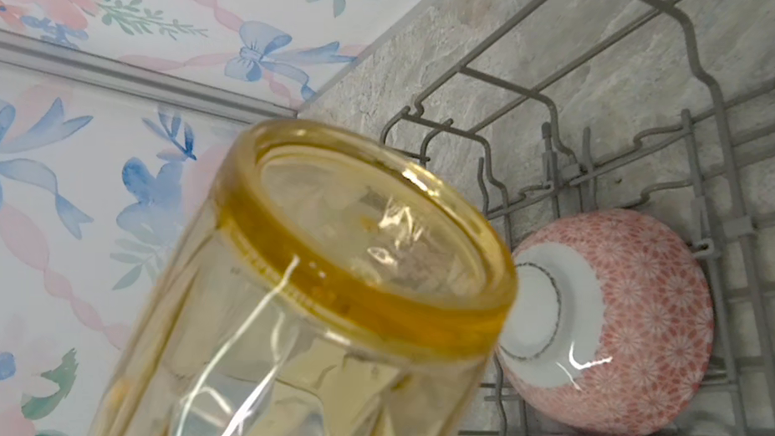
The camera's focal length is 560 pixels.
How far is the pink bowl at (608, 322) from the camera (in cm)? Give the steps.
Real span ≈ 10.6 cm
Edge pixels: (592, 432), (629, 210)
Apparent span = sqrt((629 - 592)^2 + (432 - 210)^2) = 225 px
Depth = focal length * real span / apparent span = 560 * 10.6 / 225 = 26.4 cm
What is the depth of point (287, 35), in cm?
65.9
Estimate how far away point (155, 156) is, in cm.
78.7
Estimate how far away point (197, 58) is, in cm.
72.7
